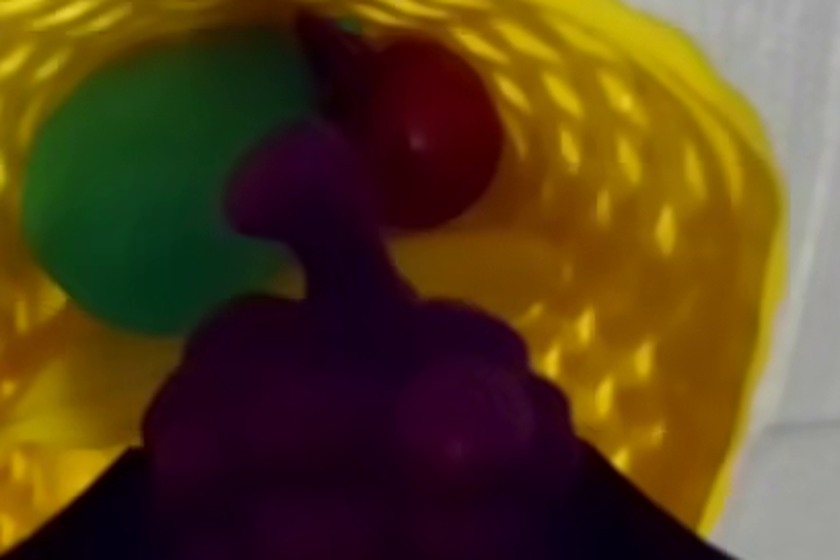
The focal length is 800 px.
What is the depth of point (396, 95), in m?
0.179
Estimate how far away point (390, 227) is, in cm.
19.6
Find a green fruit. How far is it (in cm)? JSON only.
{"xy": [143, 141], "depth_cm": 16.0}
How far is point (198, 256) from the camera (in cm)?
16.7
